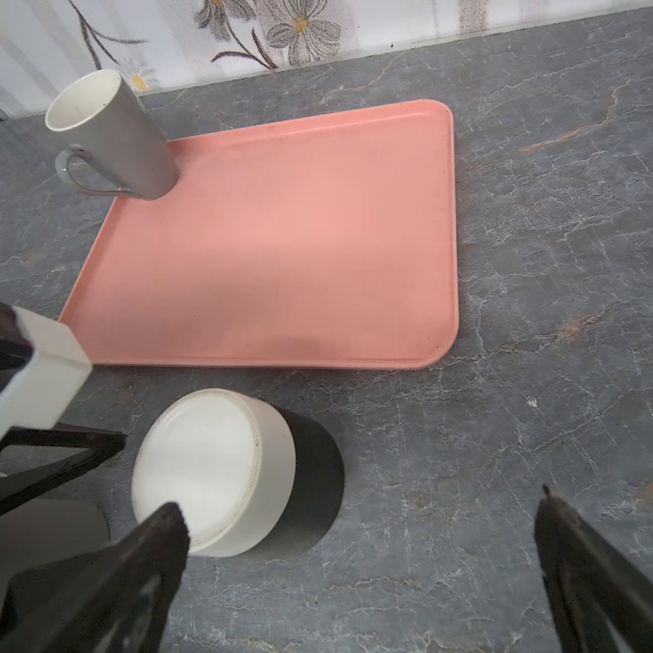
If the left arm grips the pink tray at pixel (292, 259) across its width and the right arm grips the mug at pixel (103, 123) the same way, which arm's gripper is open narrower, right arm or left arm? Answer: right arm
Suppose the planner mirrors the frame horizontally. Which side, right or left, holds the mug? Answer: right
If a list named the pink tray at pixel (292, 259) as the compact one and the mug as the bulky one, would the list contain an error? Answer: yes
